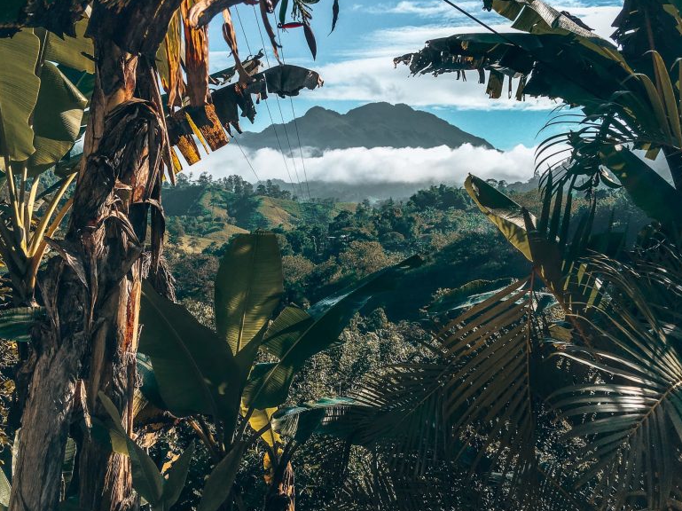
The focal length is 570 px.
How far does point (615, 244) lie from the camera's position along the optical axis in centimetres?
320

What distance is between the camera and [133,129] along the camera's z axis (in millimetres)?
2553

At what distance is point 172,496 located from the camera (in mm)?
2774

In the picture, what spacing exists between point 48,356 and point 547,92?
4439mm

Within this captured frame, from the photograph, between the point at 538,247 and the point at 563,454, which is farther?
the point at 563,454

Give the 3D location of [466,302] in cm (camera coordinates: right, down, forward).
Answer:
(94, 35, 428)

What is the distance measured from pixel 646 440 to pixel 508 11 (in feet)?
15.8

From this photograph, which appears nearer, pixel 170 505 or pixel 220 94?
pixel 170 505

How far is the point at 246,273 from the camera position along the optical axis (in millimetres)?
3407

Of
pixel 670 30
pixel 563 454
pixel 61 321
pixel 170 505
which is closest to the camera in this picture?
pixel 61 321

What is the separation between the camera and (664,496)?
5.69ft

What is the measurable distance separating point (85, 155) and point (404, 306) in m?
31.7

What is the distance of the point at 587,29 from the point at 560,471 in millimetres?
4148

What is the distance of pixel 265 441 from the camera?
408cm

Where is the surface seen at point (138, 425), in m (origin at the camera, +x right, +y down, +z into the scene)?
(-1.37, 1.15, 3.95)

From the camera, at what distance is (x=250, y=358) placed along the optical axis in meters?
3.37

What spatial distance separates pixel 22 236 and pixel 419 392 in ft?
10.0

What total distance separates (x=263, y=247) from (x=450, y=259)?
31764 mm

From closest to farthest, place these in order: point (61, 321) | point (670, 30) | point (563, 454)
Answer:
point (61, 321)
point (563, 454)
point (670, 30)

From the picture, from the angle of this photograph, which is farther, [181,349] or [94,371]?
[181,349]

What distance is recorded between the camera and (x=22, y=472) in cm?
235

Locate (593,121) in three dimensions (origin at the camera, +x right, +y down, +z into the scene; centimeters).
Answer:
(127, -67, 284)

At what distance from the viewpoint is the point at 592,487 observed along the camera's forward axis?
3.02m
